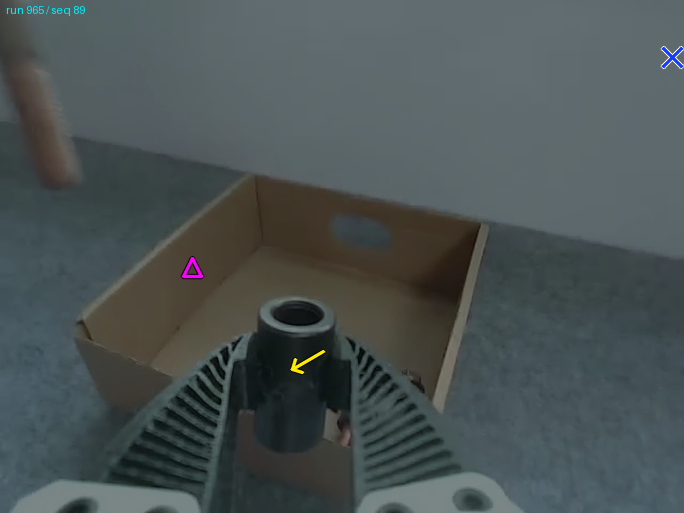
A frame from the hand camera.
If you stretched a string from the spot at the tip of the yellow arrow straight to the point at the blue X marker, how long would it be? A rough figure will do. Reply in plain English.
About 14 in, straight-line.

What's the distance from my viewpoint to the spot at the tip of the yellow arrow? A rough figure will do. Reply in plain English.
The depth is 4 in.

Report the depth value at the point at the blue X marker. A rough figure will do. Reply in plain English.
Estimated at 13 in.

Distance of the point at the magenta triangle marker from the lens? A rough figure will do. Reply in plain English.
I'd say 13 in.

